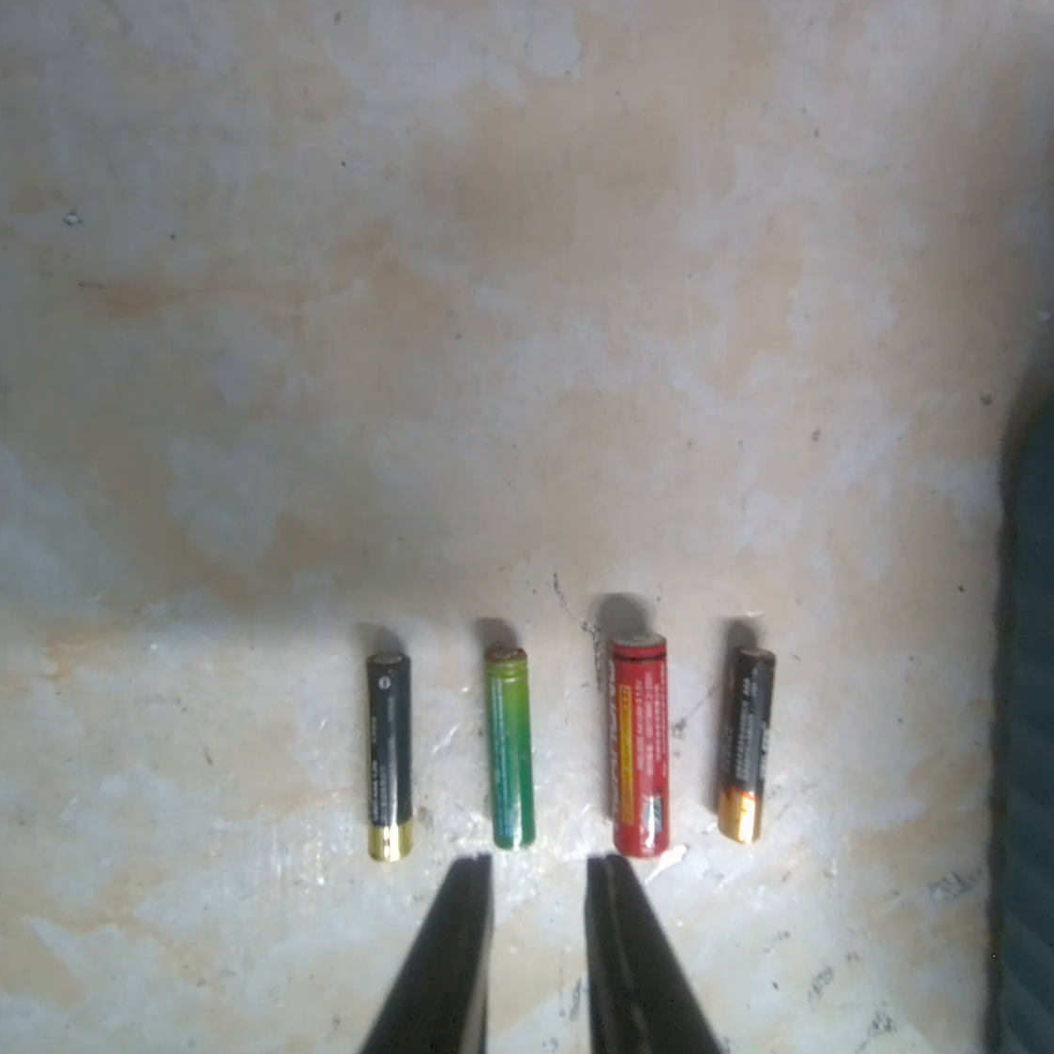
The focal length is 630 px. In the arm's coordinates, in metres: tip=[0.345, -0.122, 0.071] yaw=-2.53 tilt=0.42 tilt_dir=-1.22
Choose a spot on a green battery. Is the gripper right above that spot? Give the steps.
Green battery: pixel (511, 749)
Spot straight below the gripper: (532, 751)
Gap right in the picture ≈ -0.004 m
Gap up in the picture ≈ 0.001 m
Picture right, in the arm's axes = (cos(yaw), sin(yaw)) = (cos(-2.53), sin(-2.53)) = (-0.819, -0.574)
Picture up, in the arm's axes = (-sin(yaw), cos(yaw)) = (0.574, -0.819)
Move = gap right × picture right + gap up × picture up = -0.004 × (-0.819, -0.574) + 0.001 × (0.574, -0.819) = (0.004, 0.001) m
Target = tip + move = (0.345, -0.122) + (0.004, 0.001) = (0.349, -0.121) m
Length of the move = √(0.004² + 0.001²) = 0.004 m
Lined up (within 0.02 m)? 0.004 < 0.02, so yes
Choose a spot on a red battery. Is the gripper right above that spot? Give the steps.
Red battery: pixel (640, 744)
Spot straight below the gripper: (532, 751)
Gap right in the picture ≈ 0.025 m
Gap up in the picture ≈ 0.002 m
Picture right, in the arm's axes = (cos(yaw), sin(yaw)) = (cos(-2.53), sin(-2.53)) = (-0.819, -0.574)
Picture up, in the arm's axes = (-sin(yaw), cos(yaw)) = (0.574, -0.819)
Move = gap right × picture right + gap up × picture up = 0.025 × (-0.819, -0.574) + 0.002 × (0.574, -0.819) = (-0.019, -0.016) m
Target = tip + move = (0.345, -0.122) + (-0.019, -0.016) = (0.326, -0.138) m
Length of the move = √((-0.019)² + (-0.016)²) = 0.025 m
Lined up (within 0.02 m)? 0.025 ≥ 0.02, so no
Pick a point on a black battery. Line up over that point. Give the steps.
Black battery: pixel (389, 753)
Spot straight below the gripper: (532, 751)
Gap right in the picture ≈ -0.031 m
Gap up in the picture ≈ 0.002 m
Picture right, in the arm's axes = (cos(yaw), sin(yaw)) = (cos(-2.53), sin(-2.53)) = (-0.819, -0.574)
Picture up, in the arm's axes = (-sin(yaw), cos(yaw)) = (0.574, -0.819)
Move = gap right × picture right + gap up × picture up = -0.031 × (-0.819, -0.574) + 0.002 × (0.574, -0.819) = (0.027, 0.016) m
Target = tip + move = (0.345, -0.122) + (0.027, 0.016) = (0.372, -0.106) m
Length of the move = √(0.027² + 0.016²) = 0.031 m
Lined up before the move (within 0.02 m)? 0.031 ≥ 0.02, so no
